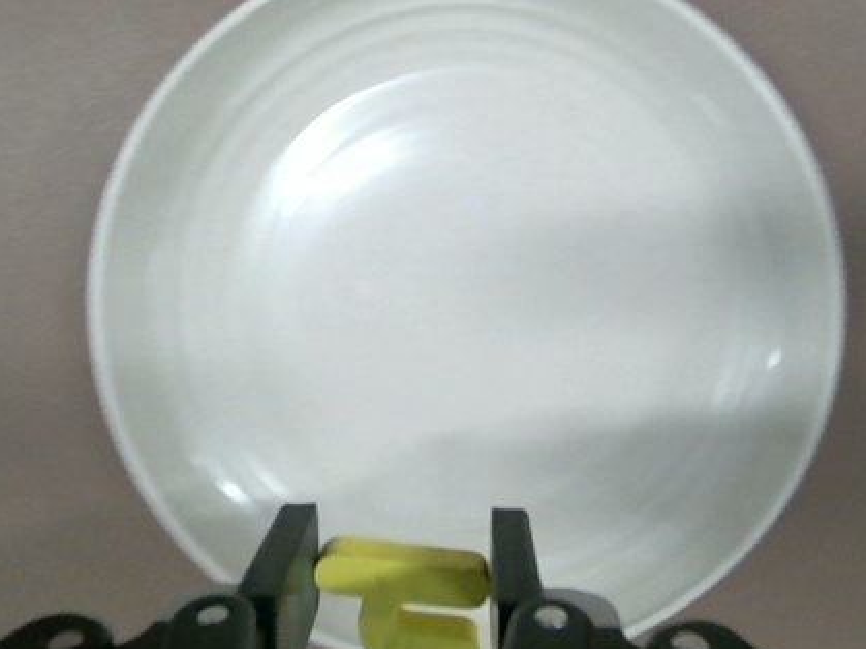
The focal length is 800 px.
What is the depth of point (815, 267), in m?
0.205
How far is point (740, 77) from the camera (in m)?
0.198
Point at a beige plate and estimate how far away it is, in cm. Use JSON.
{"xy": [466, 240], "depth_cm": 22.7}
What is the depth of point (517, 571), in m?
0.132
